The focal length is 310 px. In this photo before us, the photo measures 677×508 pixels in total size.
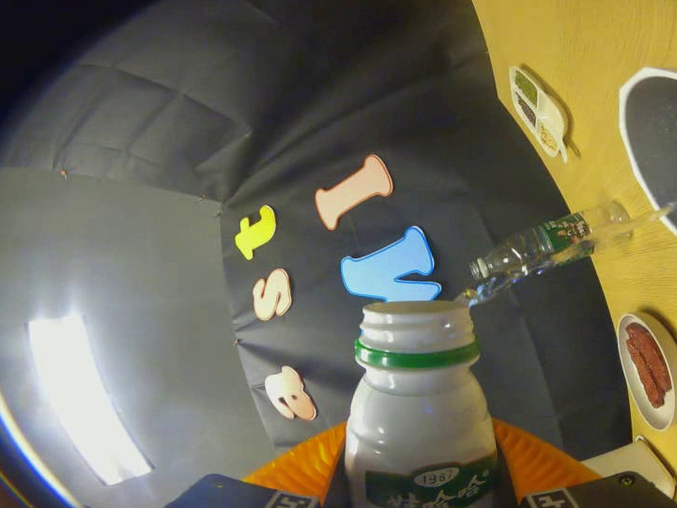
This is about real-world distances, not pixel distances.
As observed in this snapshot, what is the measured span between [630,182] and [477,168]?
540 mm

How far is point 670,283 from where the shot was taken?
15.9 cm

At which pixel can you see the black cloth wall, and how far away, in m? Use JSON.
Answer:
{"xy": [343, 88], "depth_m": 0.871}

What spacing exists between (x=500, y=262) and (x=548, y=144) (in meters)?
0.268

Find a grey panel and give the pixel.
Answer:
(127, 257)

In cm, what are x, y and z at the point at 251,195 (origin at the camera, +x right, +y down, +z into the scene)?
(-38.2, -28.7, 126.4)

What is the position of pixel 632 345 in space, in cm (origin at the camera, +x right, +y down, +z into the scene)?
(35.1, 11.8, 23.0)

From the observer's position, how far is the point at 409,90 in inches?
34.37

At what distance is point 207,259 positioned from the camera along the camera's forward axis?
1.375 metres

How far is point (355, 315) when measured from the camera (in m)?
0.862

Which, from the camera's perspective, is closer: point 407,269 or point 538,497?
point 538,497

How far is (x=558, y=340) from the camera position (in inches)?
19.70

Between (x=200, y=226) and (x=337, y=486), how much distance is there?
150.5 cm

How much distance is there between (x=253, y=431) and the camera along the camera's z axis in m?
1.140

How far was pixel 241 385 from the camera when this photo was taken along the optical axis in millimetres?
1220

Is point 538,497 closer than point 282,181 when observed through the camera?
Yes

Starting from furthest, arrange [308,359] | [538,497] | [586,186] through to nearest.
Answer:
[308,359] > [586,186] > [538,497]

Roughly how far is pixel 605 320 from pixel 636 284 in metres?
0.299

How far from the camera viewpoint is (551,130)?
0.334m
